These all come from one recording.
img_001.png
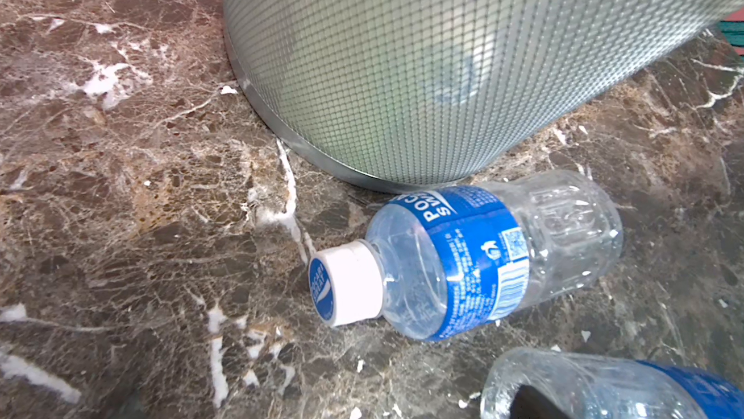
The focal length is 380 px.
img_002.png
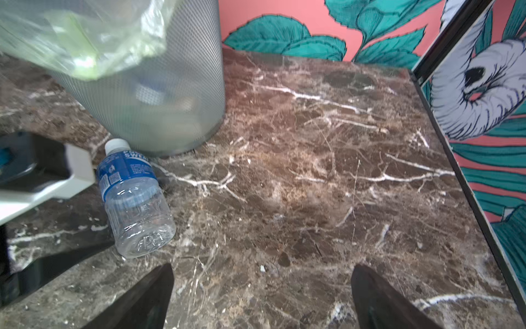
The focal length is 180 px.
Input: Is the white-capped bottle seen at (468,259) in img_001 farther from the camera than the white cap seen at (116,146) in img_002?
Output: No
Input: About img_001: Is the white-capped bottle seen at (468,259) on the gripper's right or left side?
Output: Right
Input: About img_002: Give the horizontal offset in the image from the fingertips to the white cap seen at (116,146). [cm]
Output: Left: 19.8 cm
